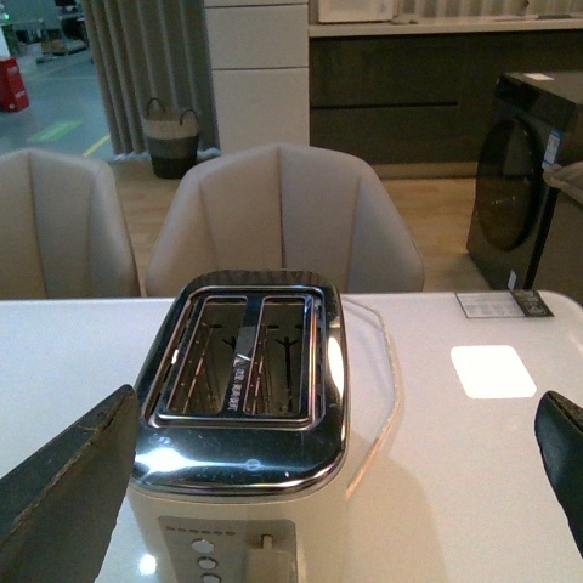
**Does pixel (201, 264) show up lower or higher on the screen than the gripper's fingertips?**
Higher.

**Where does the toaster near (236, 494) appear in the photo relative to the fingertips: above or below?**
Below.

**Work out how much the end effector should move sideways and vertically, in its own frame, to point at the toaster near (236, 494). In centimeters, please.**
4.2 centimeters left and 16.4 centimeters down.

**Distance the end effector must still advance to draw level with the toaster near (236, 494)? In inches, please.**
~4.1 inches.

